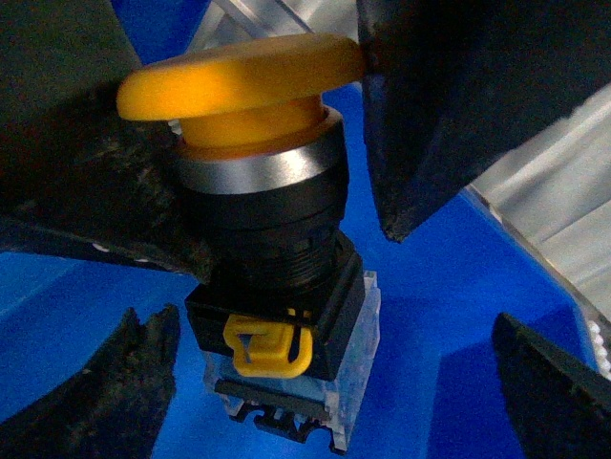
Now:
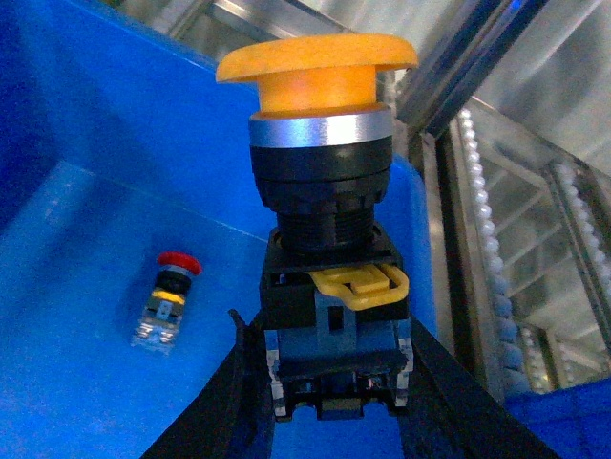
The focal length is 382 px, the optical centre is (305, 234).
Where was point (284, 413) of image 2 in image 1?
on the gripper
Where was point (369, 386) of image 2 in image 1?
on the gripper
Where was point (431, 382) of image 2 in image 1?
on the gripper
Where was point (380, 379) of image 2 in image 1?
on the gripper
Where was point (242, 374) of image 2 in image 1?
on the gripper
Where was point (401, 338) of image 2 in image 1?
on the gripper
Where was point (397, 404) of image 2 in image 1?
on the gripper
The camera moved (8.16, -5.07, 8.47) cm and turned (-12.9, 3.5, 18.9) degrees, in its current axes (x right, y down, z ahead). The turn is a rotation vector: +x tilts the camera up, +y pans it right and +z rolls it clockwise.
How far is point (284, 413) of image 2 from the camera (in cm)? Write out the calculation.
Match in image 1: it moves with the camera, so can't triangulate
Estimated depth ≈ 8.2 cm
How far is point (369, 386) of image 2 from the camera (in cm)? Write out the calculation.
Match in image 1: it moves with the camera, so can't triangulate
Estimated depth ≈ 8.2 cm
